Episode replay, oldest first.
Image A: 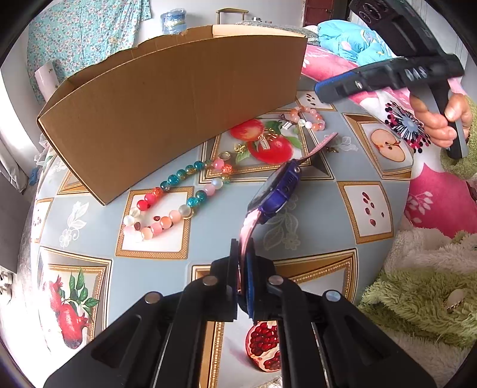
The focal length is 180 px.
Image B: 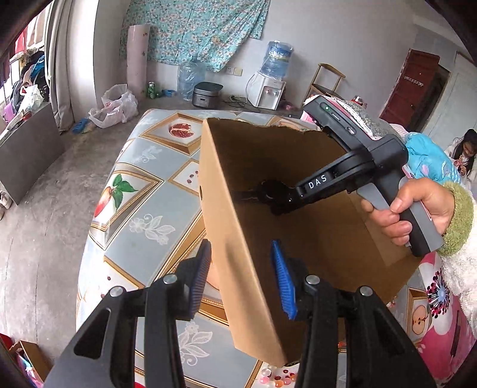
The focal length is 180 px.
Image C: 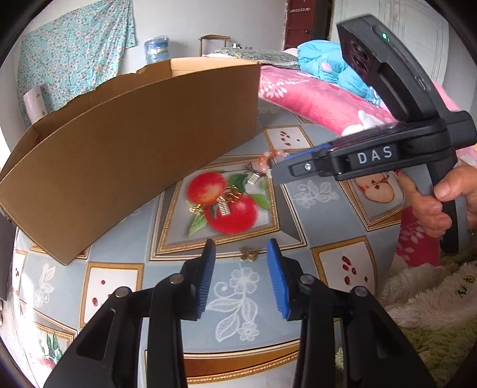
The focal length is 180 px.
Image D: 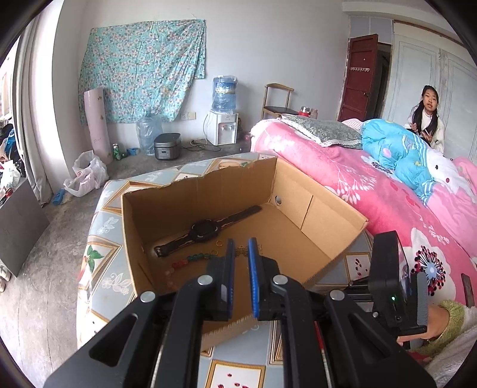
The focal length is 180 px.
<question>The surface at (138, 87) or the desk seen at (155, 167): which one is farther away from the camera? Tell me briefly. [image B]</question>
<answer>The surface at (138, 87) is deeper.</answer>
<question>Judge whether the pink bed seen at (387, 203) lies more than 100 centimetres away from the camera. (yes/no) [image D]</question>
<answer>No.</answer>
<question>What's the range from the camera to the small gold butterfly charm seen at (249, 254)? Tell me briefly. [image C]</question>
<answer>Around 14 centimetres.</answer>
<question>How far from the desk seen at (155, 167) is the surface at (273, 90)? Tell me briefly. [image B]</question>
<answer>Best guess: 175 centimetres.</answer>
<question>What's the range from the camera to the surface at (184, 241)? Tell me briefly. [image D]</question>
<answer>The depth is 31 centimetres.</answer>
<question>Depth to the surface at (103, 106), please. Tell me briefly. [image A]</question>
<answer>The depth is 10 centimetres.</answer>
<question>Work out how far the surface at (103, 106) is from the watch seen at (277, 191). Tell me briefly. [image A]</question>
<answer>14 centimetres</answer>
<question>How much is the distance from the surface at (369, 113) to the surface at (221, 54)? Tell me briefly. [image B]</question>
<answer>144 centimetres or so.</answer>
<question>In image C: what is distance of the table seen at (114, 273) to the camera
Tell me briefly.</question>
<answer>The table seen at (114, 273) sits about 12 centimetres away.</answer>
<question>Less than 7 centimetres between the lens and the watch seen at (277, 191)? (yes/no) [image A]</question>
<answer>No.</answer>
